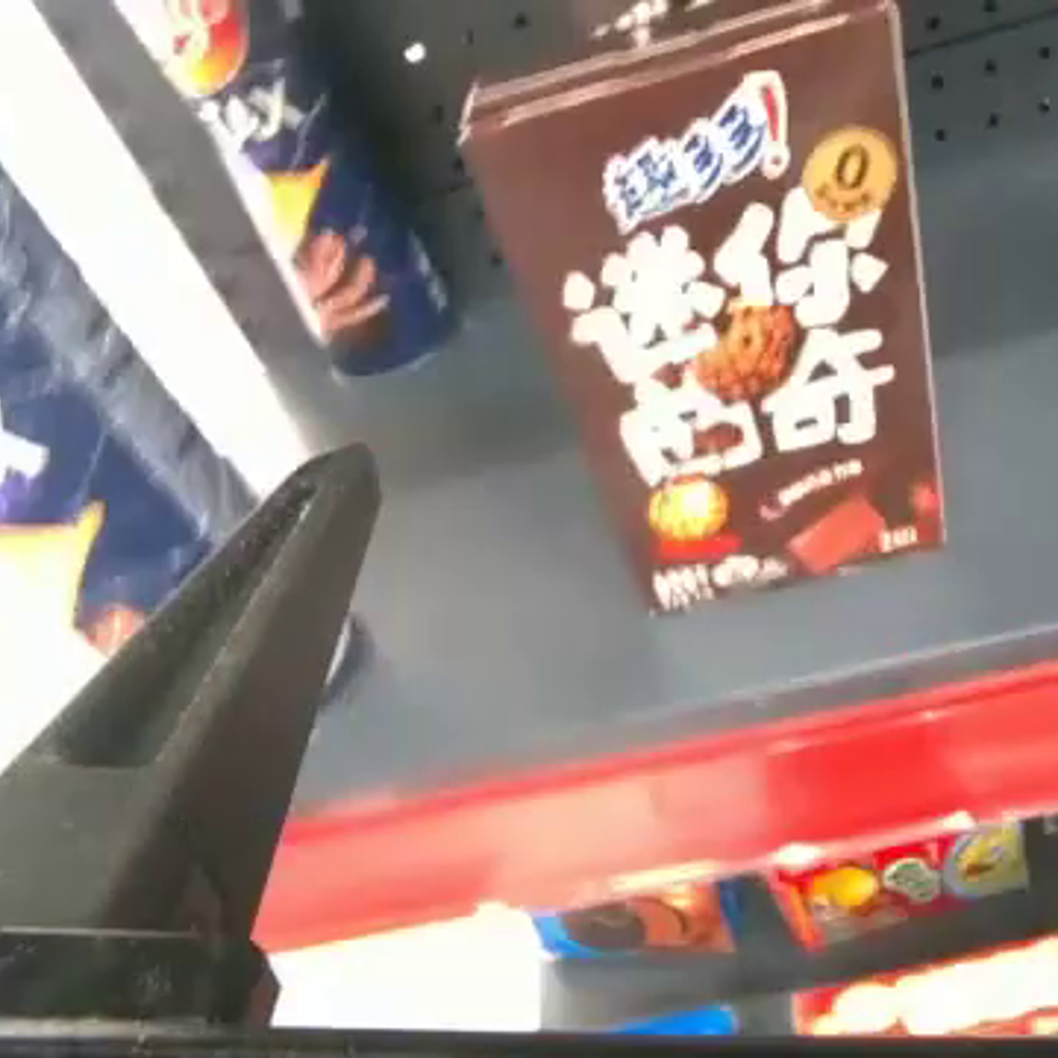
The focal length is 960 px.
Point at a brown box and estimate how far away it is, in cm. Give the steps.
Position in the image: (745, 324)
Endpoints: (548, 343), (919, 252)
Size in the image = sqrt((919 - 548)^2 + (343 - 252)^2) = 382 px
Actual size ≈ 8.8 cm
Distance = focal length * actual size / size in the image = 960 * 8.8 / 382 = 22.1 cm
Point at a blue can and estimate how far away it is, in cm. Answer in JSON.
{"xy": [336, 204], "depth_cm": 41.2}
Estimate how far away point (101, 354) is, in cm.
22.8
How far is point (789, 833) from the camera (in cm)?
26.1
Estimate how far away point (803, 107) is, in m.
0.20
